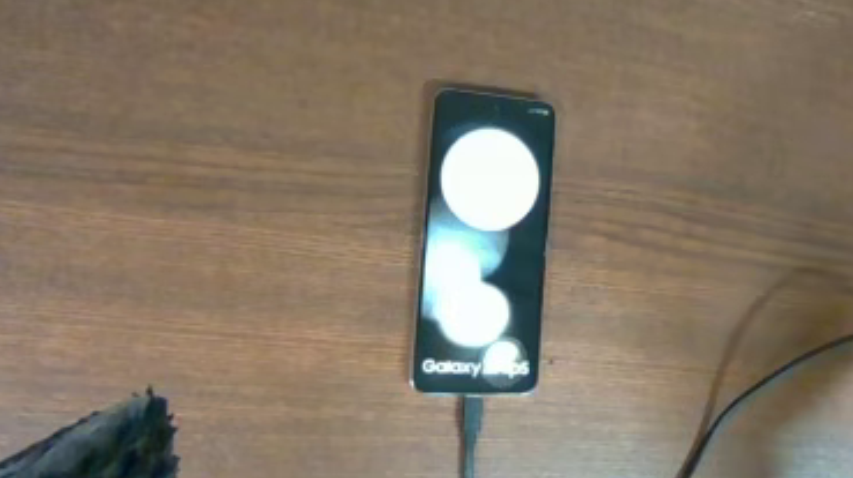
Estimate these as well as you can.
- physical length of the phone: 17 cm
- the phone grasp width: 7 cm
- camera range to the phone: 42 cm
